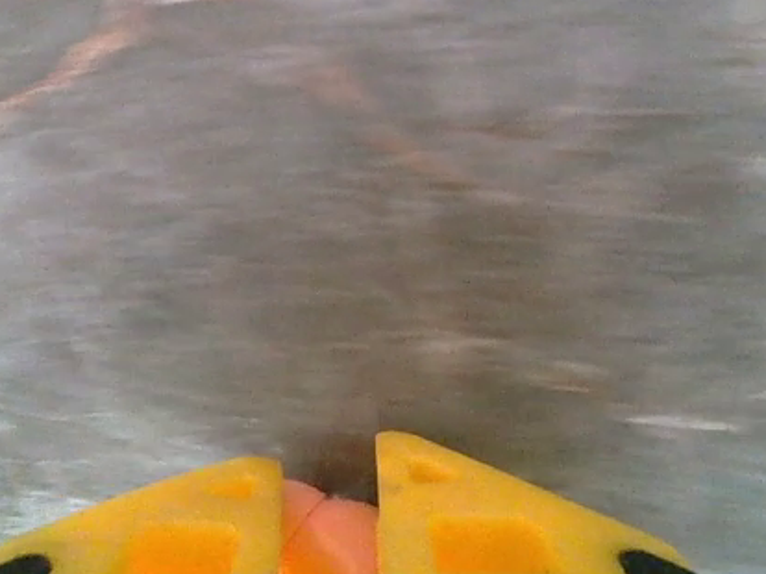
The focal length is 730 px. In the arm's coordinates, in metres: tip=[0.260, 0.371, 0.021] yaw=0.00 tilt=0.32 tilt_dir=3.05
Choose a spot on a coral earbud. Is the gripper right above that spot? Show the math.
Coral earbud: pixel (324, 567)
Spot straight below the gripper: (332, 471)
Error right in the picture ≈ 0.002 m
Error up in the picture ≈ -0.006 m
Picture right, in the arm's axes = (cos(yaw), sin(yaw)) = (cos(0.00), sin(0.00)) = (1.000, 0.000)
Picture up, in the arm's axes = (-sin(yaw), cos(yaw)) = (0.000, 1.000)
Move = error right × picture right + error up × picture up = 0.002 × (1.000, 0.000) + (-0.006) × (0.000, 1.000) = (0.002, -0.006) m
Target = tip + move = (0.260, 0.371) + (0.002, -0.006) = (0.262, 0.365) m
Length of the move = √(0.002² + (-0.006)²) = 0.006 m
Lined up (within 0.02 m)? 0.006 < 0.02, so yes
